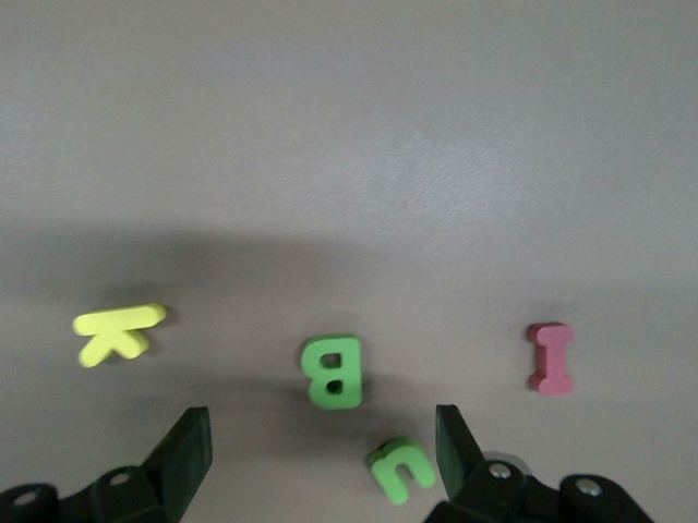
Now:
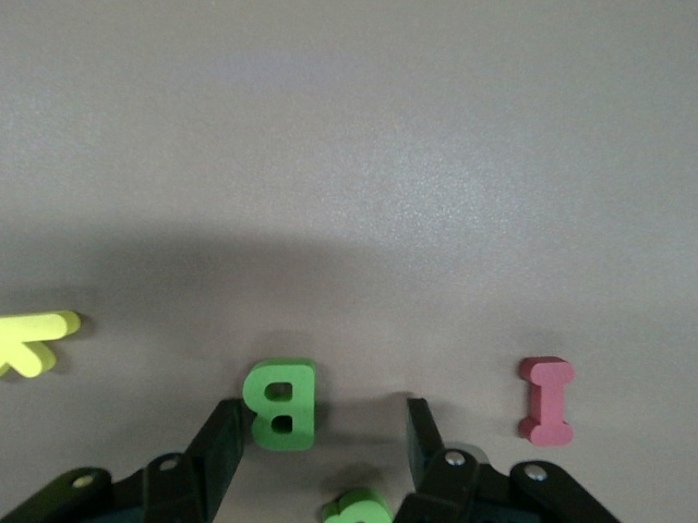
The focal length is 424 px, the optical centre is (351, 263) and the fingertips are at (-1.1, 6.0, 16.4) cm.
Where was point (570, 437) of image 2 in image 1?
[573, 387]
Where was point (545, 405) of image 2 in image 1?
[550, 362]
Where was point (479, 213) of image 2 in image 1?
[488, 204]
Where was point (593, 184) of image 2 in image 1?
[584, 175]
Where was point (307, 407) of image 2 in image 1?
[354, 373]
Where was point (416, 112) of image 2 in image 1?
[431, 121]
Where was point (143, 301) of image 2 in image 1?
[215, 293]
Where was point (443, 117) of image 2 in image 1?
[455, 126]
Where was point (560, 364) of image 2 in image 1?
[561, 327]
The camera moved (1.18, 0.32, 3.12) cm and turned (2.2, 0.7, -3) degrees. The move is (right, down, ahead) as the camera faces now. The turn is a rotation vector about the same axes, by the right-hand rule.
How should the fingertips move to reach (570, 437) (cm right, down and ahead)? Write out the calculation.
Match in image 1: (573, 387)
Lens distortion: small
Corrected for the turn = (573, 387) rotated by (-2.2, -0.7, 3) degrees = (562, 415)
Disparity in y = 415 - 437 = -22 px
Pixels from centre = 415 - 263 = 152 px
Depth = (focal length * move down - pixels from centre * move ahead) / disparity = (424 * 0.32 - 152 * 3.12) / (-22) = (135.68 - 474.24) / (-22) = -338.56 / (-22) = 15.4 cm
Right of the camera ~ 8.1 cm
Down from the camera ~ 6.4 cm
From the fingertips = (right, down, depth) - fingertips = (8.1, 6.4, 15.4) - (-1.1, 6.0, 16.4) = (9.2, 0.4, -1.0) cm
Is that point where the fingertips would close? no
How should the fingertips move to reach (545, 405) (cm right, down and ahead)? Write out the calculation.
Match in image 1: (550, 362)
Lens distortion: small
Corrected for the turn = (550, 362) rotated by (-2.2, -0.7, 3) degrees = (540, 389)
Disparity in y = 389 - 405 = -16 px
Pixels from centre = 389 - 263 = 126 px
Depth = (focal length * move down - pixels from centre * move ahead) / disparity = (424 * 0.32 - 126 * 3.12) / (-16) = (135.68 - 393.12) / (-16) = -257.44 / (-16) = 16.1 cm
Right of the camera ~ 7.5 cm
Down from the camera ~ 5.5 cm
From the fingertips = (right, down, depth) - fingertips = (7.5, 5.5, 16.1) - (-1.1, 6.0, 16.4) = (8.6, -0.5, -0.3) cm
Is that point where the fingertips would close? no
